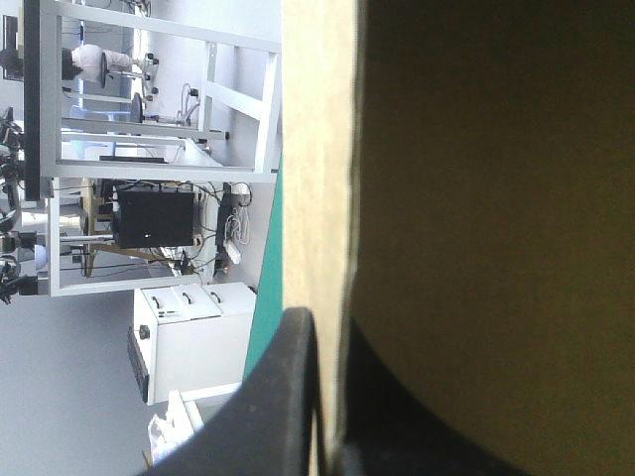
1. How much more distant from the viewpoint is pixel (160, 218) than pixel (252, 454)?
Approx. 281 centimeters.
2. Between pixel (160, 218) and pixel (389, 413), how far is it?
Approx. 295 centimeters.
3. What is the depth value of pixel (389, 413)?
Approx. 7 centimeters.
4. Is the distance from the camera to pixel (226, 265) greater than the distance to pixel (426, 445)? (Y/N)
Y.
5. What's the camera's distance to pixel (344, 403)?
Approx. 8 centimeters.
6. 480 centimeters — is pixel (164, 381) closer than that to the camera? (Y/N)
Y.
